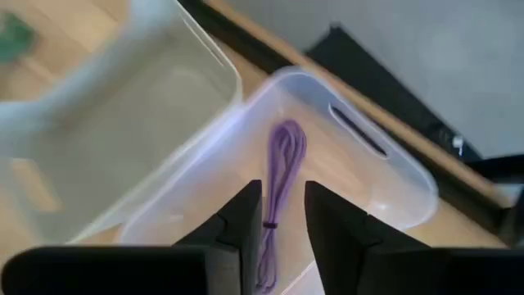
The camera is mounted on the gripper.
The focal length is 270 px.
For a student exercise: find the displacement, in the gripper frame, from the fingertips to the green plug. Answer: 30.3cm left; 7.2cm up; 24.9cm forward
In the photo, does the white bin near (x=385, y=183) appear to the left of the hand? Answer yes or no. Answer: no
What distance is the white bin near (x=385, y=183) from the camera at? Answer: approximately 25.0cm
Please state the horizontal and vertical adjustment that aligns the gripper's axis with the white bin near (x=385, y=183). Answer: 10.7cm right; 6.4cm down
